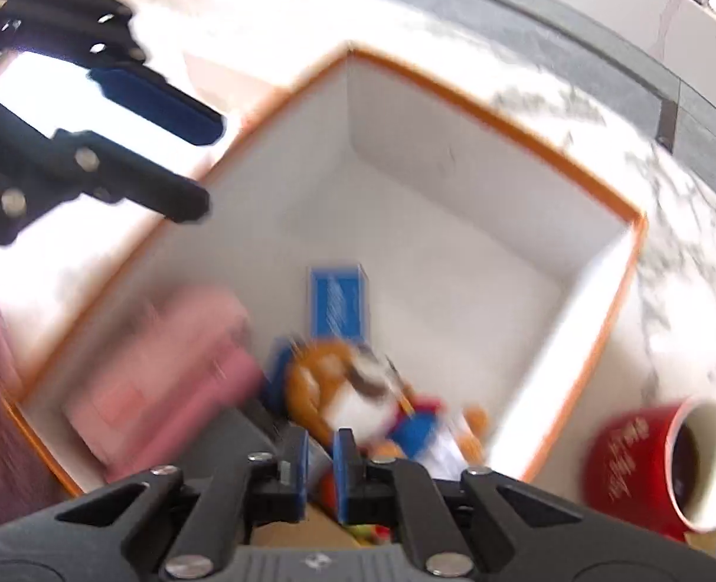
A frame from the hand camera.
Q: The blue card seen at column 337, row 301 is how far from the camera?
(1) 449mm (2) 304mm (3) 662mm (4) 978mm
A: 2
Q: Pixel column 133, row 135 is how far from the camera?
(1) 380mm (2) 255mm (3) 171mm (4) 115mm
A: 1
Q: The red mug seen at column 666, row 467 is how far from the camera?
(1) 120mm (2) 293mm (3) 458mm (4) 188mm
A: 4
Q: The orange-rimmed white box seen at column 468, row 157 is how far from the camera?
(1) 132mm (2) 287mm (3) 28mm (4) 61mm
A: 2
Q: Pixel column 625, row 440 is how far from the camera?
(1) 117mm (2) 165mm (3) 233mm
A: 3
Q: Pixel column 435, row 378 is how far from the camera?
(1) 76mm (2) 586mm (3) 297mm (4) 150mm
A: 3
